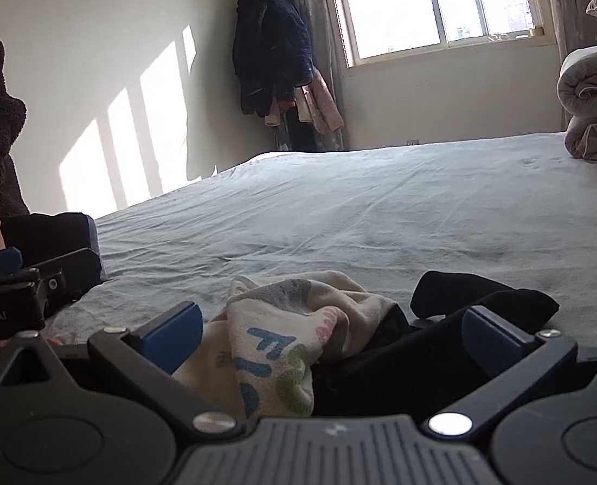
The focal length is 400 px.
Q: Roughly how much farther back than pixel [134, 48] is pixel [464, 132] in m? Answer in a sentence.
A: Pixel [464, 132] sits 0.35 meters further back.
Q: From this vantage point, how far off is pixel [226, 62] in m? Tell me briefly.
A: 2.60 meters.
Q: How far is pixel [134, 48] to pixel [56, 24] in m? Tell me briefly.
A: Just about 0.52 meters.
